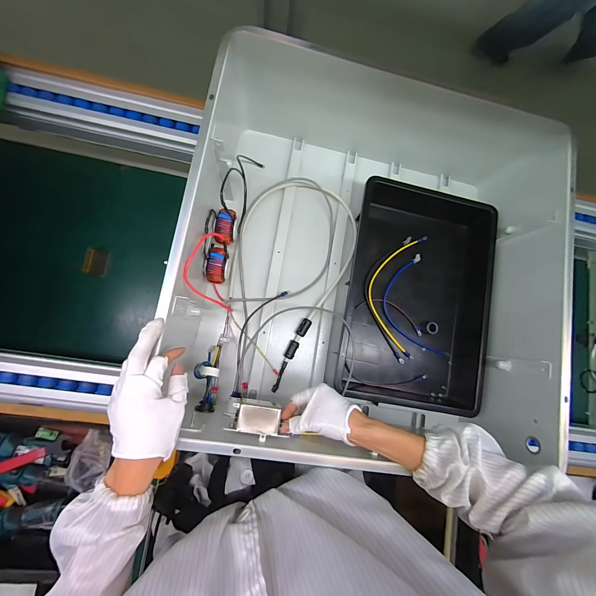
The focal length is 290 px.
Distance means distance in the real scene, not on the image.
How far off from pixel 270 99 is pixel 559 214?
0.582 m

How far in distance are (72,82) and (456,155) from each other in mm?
955

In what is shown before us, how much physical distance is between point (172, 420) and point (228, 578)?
6.42 inches

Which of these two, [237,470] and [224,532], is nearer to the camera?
[224,532]

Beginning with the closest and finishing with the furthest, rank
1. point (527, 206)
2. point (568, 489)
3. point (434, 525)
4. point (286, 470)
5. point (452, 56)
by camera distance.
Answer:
1. point (568, 489)
2. point (286, 470)
3. point (527, 206)
4. point (434, 525)
5. point (452, 56)

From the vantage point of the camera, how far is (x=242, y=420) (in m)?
0.413

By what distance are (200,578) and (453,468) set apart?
0.937 feet

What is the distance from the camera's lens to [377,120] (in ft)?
2.188

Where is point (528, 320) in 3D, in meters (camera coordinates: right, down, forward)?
(0.417, 0.040, 0.522)

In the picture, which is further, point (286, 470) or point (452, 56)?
point (452, 56)

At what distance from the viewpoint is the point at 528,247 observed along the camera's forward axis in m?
0.543

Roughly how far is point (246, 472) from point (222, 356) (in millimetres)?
224

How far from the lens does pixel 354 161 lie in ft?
2.215

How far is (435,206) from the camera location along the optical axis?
642 mm

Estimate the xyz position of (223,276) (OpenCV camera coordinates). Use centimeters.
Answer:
(-13.9, -4.0, 53.6)

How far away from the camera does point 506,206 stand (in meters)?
0.606

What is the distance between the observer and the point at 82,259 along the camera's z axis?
0.951m

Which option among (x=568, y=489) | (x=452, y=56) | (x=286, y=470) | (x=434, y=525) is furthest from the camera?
(x=452, y=56)

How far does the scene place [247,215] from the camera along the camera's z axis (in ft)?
2.038

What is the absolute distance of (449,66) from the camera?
6.970ft

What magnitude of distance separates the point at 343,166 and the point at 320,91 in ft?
0.511

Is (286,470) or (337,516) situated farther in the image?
(286,470)

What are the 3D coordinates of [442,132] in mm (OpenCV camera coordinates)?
(339, -389, 677)
